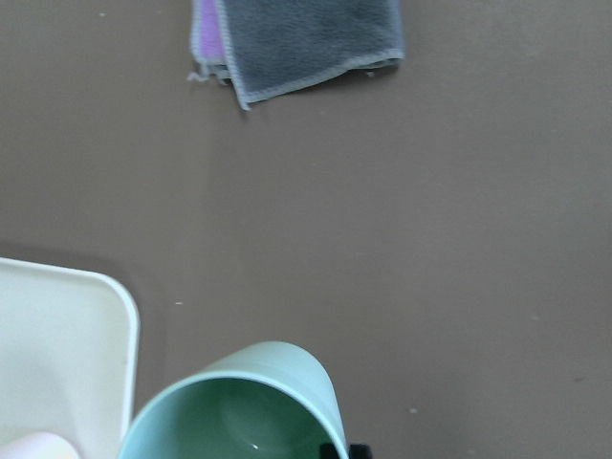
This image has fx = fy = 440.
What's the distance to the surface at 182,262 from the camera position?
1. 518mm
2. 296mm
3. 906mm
2
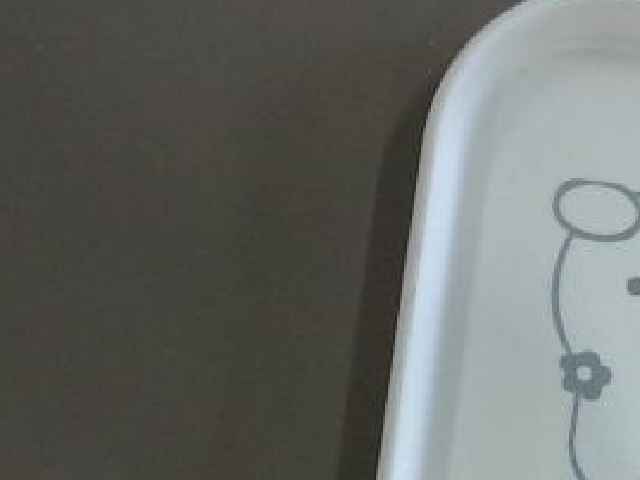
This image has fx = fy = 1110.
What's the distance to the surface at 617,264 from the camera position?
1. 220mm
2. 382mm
1
